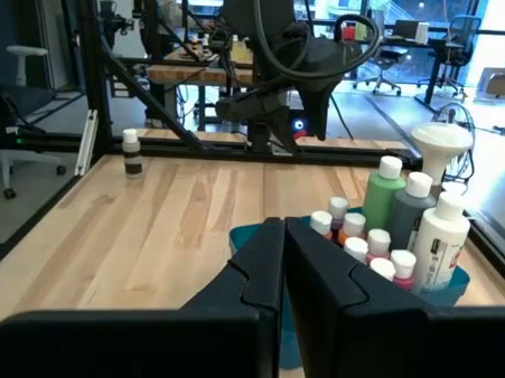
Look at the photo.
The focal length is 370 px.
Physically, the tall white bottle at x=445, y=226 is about 11.5 cm in length.
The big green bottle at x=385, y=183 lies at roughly 47.7 cm from the camera.
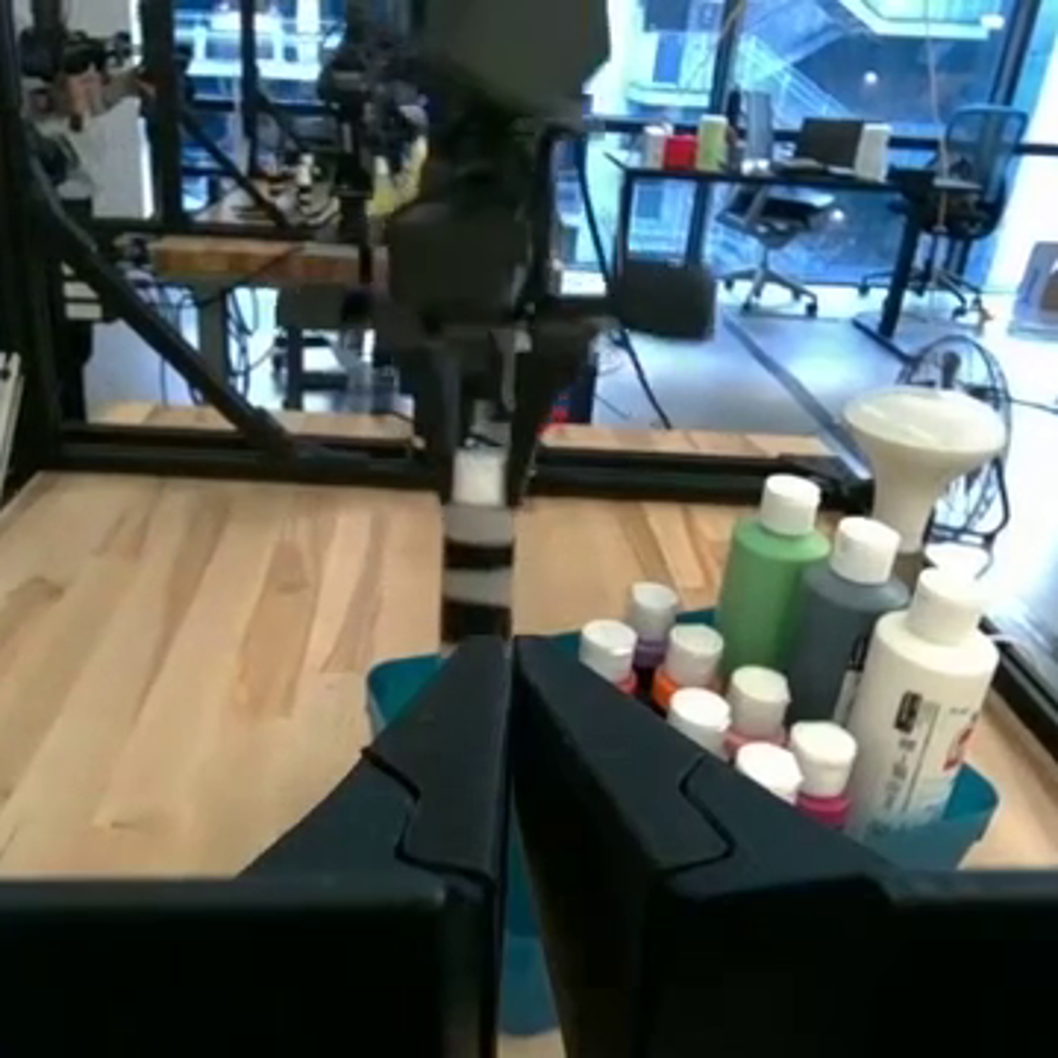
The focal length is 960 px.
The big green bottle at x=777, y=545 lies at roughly 47.9 cm from the camera.
